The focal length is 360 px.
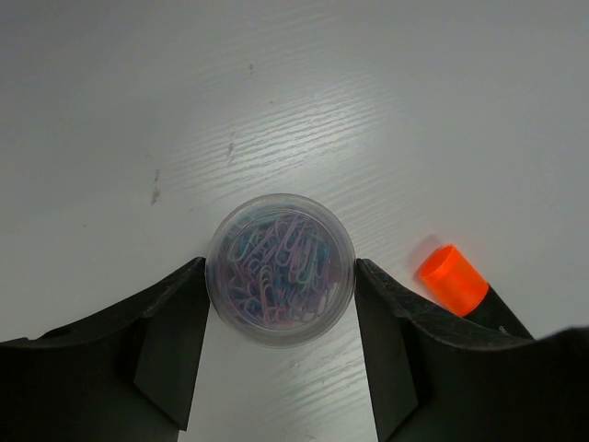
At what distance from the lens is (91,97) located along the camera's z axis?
0.174 meters

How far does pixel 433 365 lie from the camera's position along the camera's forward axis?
0.064 m

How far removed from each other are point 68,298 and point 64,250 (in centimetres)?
2.4

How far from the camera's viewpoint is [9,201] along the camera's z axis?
0.169m

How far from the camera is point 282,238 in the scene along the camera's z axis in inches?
5.45

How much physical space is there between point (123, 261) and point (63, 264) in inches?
1.10

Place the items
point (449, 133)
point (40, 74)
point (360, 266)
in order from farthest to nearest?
1. point (449, 133)
2. point (40, 74)
3. point (360, 266)

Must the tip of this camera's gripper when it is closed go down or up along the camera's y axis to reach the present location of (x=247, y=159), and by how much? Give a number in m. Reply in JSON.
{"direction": "up", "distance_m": 0.051}

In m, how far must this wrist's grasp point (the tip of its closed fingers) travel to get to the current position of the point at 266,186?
0.055

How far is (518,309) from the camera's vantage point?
0.701ft

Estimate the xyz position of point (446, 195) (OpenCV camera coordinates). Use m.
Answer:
(0.086, -0.017, 0.205)

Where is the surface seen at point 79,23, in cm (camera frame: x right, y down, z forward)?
(-10.6, -9.8, 17.3)

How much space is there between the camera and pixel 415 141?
0.661 feet

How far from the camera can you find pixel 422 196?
0.203 metres

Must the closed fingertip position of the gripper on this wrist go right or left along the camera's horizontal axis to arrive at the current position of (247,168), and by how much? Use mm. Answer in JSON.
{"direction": "left", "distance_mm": 20}

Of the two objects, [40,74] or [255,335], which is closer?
[255,335]

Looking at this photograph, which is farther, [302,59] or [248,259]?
[302,59]

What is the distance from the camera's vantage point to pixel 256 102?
18.7 centimetres

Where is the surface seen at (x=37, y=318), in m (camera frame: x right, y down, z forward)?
(-0.125, 0.044, 0.171)

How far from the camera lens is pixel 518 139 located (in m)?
0.212

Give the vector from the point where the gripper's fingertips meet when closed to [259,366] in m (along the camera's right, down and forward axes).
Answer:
(-0.014, 0.057, 0.039)

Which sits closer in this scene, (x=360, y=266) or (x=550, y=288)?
(x=360, y=266)

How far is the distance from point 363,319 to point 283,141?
10.3 cm

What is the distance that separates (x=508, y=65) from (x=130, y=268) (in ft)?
0.788

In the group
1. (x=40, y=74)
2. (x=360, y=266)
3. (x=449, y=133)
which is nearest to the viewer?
(x=360, y=266)

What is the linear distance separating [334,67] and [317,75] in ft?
0.034

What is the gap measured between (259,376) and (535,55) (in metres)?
0.244
